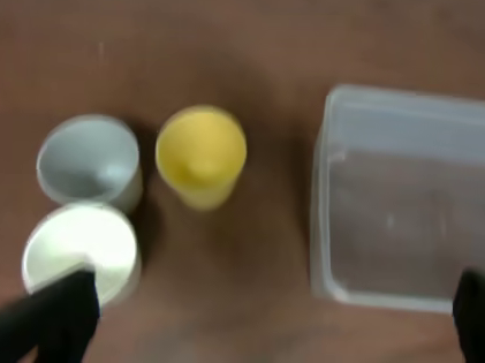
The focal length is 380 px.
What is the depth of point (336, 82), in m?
0.47
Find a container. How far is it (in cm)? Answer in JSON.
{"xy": [464, 183], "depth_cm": 42.7}
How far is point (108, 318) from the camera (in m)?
0.33
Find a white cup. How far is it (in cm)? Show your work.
Position in the image: (82, 236)
Opposite edges: (28, 240), (140, 263)
Size in the image = √((140 - 28)² + (263 - 240)²) = 114 px
True size ≈ 8.0 cm
Distance from the camera = focal length · true size / size in the image = 380 · 8.0 / 114 = 26.7 cm
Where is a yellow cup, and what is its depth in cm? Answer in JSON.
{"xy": [201, 143], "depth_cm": 35.2}
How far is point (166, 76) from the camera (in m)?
0.44
